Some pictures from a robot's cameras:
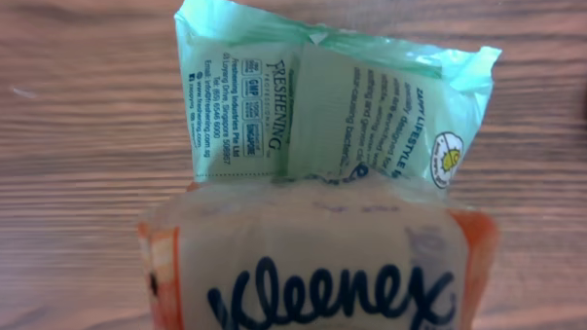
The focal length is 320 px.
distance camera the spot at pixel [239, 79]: 10.9 centimeters
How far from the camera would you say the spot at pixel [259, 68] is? 11.1 centimeters
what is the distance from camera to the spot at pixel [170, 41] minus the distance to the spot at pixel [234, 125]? 2.4 centimeters
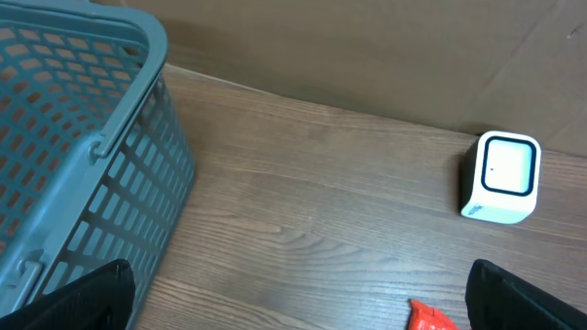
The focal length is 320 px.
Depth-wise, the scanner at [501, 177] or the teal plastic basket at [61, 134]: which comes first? The scanner
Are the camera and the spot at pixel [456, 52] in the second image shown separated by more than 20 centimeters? Yes
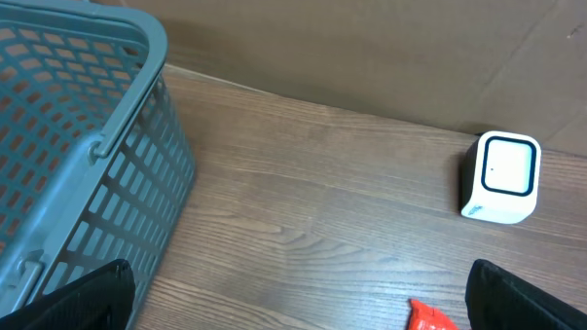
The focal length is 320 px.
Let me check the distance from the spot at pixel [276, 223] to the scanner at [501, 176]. 35.1 centimeters
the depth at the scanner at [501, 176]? 46.5 centimeters
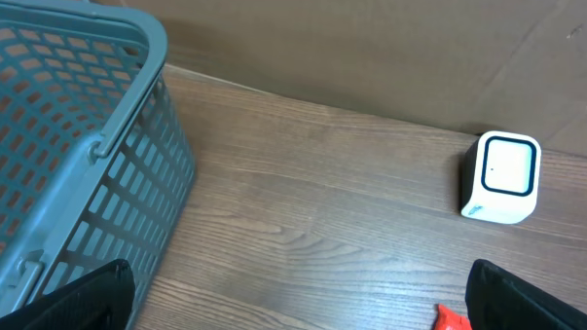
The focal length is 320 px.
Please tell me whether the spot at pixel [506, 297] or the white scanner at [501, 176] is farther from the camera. The white scanner at [501, 176]
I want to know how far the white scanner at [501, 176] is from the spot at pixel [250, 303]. 41.9 centimeters
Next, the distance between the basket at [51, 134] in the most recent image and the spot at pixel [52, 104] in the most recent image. 4.9 centimeters
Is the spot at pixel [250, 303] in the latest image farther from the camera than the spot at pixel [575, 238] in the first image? Yes
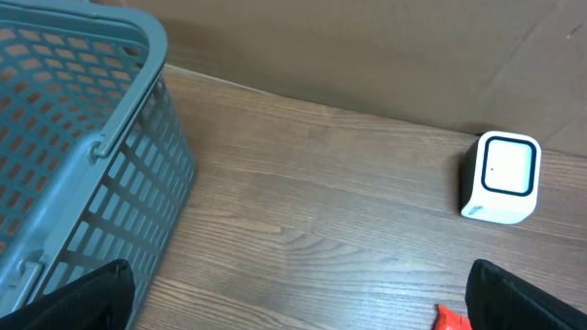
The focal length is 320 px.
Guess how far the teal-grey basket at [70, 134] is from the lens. 54.3 centimeters
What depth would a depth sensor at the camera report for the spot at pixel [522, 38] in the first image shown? 11.9 centimeters
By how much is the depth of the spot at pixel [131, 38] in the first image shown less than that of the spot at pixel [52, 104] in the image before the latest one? 36.0 centimeters
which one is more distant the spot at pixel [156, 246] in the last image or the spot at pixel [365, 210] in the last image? The spot at pixel [365, 210] in the last image
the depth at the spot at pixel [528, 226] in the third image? 50.5 centimeters
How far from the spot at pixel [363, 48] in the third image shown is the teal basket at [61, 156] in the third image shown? 55.0 centimeters
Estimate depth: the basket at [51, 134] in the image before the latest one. 50.5 centimeters
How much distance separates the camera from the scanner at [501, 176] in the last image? 46.5 centimeters
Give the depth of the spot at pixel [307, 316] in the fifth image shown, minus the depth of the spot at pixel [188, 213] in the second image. -7.5 centimeters
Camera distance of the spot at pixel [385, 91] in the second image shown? 56.2 centimeters
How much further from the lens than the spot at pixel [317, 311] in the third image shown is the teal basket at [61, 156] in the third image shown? 9.5 centimeters
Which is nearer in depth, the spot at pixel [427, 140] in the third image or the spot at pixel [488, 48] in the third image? The spot at pixel [488, 48] in the third image
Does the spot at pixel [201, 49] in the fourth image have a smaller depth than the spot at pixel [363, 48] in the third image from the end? No
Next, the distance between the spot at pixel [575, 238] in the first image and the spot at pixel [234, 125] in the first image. 15.9 centimeters
